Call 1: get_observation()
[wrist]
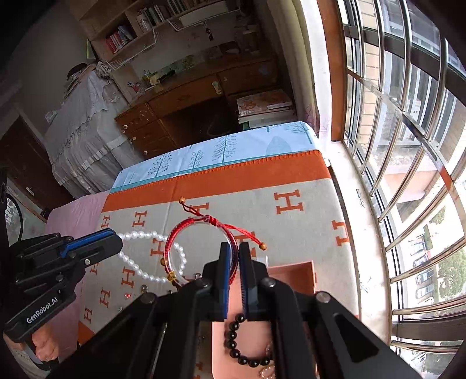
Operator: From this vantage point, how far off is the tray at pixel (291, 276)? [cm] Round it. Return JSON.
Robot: {"value_cm": 23}
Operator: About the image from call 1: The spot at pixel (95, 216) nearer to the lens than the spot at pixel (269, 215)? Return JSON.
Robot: {"value": false}
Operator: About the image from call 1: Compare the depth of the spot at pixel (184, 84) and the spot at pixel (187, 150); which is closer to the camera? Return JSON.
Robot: {"value": "spot at pixel (187, 150)"}
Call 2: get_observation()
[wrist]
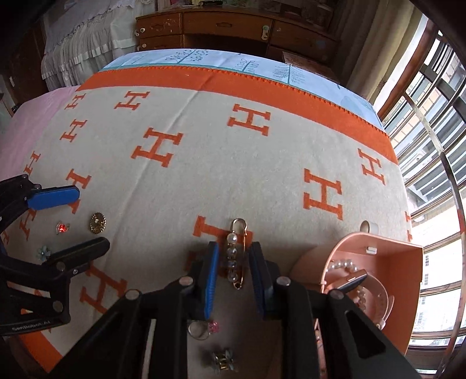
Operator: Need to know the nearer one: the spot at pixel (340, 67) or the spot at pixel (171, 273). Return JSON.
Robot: {"value": "spot at pixel (171, 273)"}
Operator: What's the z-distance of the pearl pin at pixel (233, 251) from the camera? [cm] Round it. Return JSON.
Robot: {"value_cm": 13}
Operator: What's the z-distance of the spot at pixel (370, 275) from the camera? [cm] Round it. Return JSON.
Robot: {"value_cm": 11}
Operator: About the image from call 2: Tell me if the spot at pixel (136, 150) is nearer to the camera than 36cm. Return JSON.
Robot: {"value": true}
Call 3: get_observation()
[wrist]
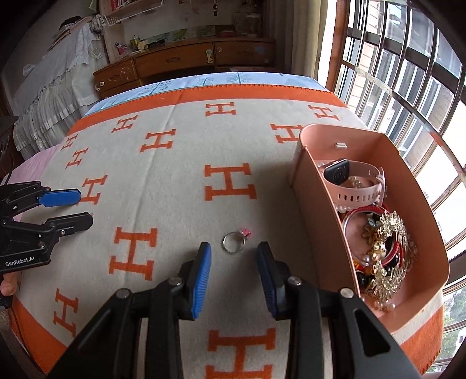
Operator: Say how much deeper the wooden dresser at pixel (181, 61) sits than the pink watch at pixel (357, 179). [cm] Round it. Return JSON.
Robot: {"value_cm": 62}
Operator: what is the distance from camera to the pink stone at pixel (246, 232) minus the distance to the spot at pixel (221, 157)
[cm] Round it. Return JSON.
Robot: {"value_cm": -5}
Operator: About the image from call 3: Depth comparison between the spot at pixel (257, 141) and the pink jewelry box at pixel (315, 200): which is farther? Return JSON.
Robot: {"value": "spot at pixel (257, 141)"}
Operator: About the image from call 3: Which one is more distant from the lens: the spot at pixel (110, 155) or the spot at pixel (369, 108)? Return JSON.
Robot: {"value": "spot at pixel (369, 108)"}
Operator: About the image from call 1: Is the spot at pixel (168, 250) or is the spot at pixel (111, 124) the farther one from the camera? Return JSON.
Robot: {"value": "spot at pixel (111, 124)"}
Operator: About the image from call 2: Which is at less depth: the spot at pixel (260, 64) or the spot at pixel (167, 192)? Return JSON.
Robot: {"value": "spot at pixel (167, 192)"}
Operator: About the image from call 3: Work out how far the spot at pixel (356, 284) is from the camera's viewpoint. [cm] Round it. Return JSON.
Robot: {"value_cm": 7}
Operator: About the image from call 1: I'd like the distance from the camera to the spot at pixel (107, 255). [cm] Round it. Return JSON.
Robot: {"value_cm": 12}
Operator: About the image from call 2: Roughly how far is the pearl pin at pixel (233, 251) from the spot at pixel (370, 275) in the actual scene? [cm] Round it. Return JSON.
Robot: {"value_cm": 12}
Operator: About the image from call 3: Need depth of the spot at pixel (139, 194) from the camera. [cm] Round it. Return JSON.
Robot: {"value_cm": 16}
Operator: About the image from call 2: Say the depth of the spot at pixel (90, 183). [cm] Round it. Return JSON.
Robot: {"value_cm": 14}
